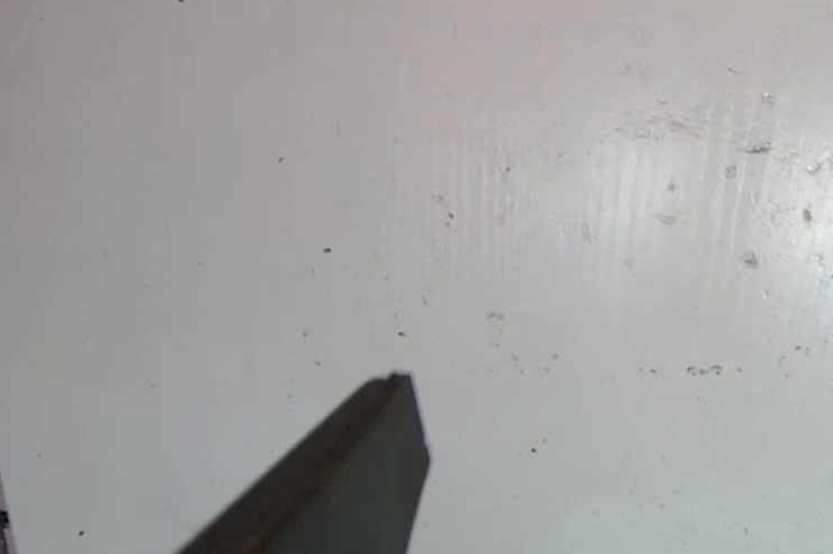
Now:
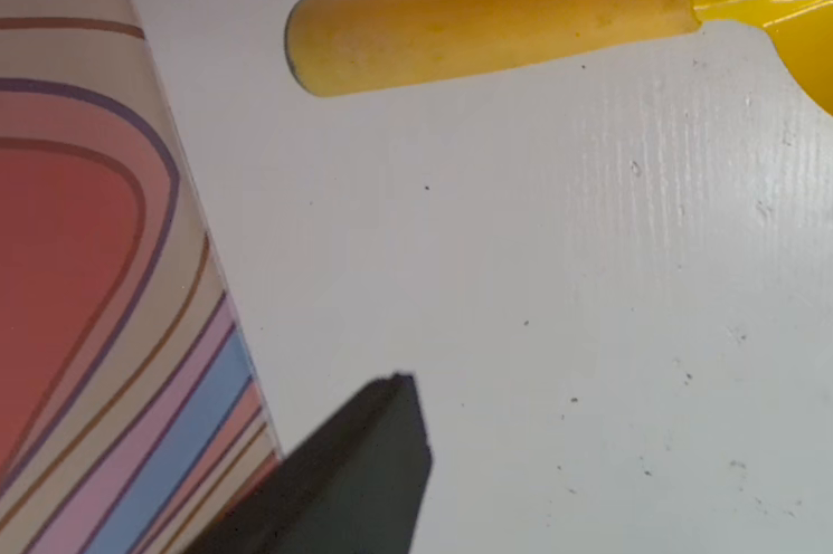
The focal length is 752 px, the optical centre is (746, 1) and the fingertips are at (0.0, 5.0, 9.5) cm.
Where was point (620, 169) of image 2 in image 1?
out of view
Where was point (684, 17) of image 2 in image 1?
out of view
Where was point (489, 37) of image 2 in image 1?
out of view
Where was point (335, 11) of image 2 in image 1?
out of view
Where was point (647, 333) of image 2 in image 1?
[409, 167]
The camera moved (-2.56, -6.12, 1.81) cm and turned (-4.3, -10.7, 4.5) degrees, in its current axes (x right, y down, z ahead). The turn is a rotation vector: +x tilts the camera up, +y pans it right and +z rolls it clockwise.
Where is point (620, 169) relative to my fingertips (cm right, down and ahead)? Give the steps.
Match in image 1: out of view, so can't triangulate
Estimated depth ≈ 21.8 cm
Right of the camera ≈ -3.6 cm
Down from the camera ≈ 4.6 cm
From the fingertips = (right, down, depth) - fingertips = (-3.6, 4.6, 21.8) - (0.0, 5.0, 9.5) = (-3.6, -0.4, 12.3) cm
Between the fingers? no
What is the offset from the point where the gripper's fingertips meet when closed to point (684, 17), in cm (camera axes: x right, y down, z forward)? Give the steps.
Match in image 1: out of view, so can't triangulate
Estimated depth ≈ 17.9 cm
Right of the camera = (x - centre x) × depth / focal length = (684 - 746) × 17.9 / 752 = -1.5 cm
Down from the camera = (y - centre y) × depth / focal length = (17 - 1) × 17.9 / 752 = 0.4 cm
From the fingertips = (right, down, depth) - fingertips = (-1.5, 0.4, 17.9) - (0.0, 5.0, 9.5) = (-1.5, -4.6, 8.4) cm
Between the fingers? no
